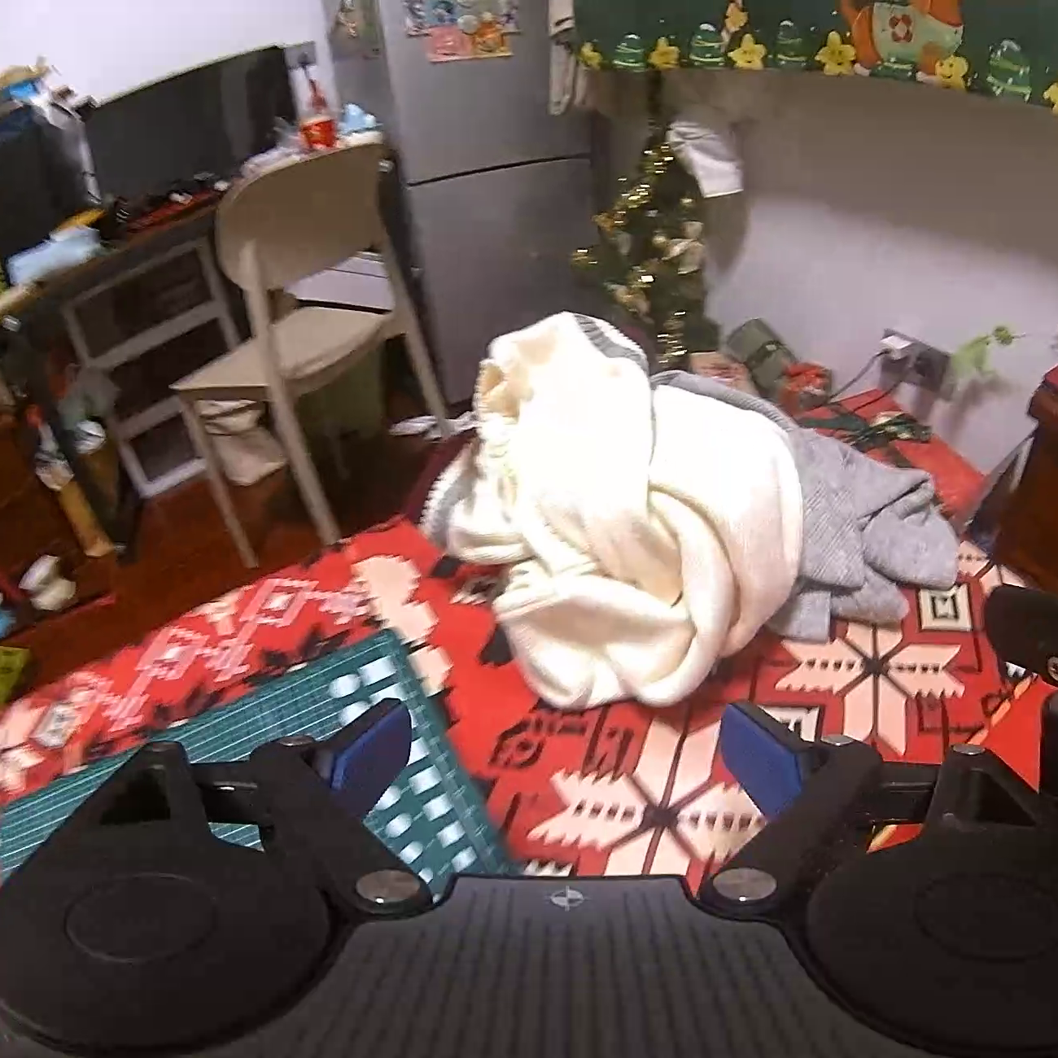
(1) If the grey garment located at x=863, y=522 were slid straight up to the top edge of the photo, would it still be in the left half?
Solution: no
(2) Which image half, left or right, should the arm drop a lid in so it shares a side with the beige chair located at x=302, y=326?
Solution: left
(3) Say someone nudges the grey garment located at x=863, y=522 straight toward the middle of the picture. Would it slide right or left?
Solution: left
